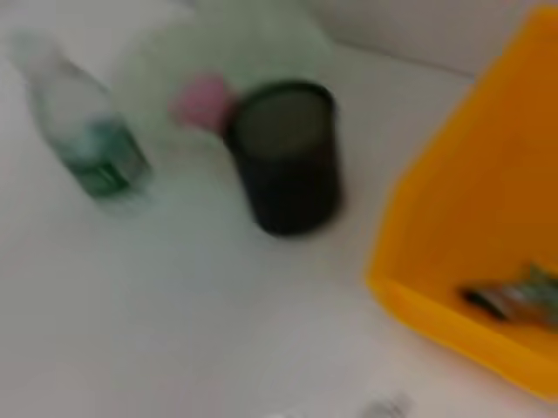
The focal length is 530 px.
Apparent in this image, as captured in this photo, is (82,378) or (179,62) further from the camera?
(179,62)

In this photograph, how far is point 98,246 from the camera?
44.0cm

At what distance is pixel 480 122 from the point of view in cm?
37.3

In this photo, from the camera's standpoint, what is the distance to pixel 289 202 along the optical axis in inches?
15.40

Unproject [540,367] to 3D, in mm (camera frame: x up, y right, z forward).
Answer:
(-85, 138, 288)

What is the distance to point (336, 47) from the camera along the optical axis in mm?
555

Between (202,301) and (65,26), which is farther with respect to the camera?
(65,26)

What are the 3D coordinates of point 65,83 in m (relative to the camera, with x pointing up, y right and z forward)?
(0.093, -0.160, 0.390)

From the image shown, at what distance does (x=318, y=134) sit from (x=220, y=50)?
0.756ft

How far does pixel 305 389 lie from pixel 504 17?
0.34 m

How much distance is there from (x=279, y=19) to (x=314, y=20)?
0.122 ft

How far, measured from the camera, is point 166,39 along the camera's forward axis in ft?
1.81

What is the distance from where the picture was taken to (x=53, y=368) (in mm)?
374

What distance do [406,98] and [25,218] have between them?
36.1 centimetres

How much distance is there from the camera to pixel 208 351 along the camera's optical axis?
0.37 m

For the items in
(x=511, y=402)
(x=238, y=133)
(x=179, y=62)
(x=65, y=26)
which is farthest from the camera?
(x=65, y=26)

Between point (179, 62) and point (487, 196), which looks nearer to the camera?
point (487, 196)

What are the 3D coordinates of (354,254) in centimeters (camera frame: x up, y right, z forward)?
(-3.4, 5.2, 39.7)

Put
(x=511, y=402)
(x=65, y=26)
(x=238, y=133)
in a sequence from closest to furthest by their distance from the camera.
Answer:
(x=511, y=402) < (x=238, y=133) < (x=65, y=26)

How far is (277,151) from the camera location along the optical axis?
1.176ft

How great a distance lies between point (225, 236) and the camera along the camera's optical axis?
0.42 metres

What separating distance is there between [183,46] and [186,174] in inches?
6.13
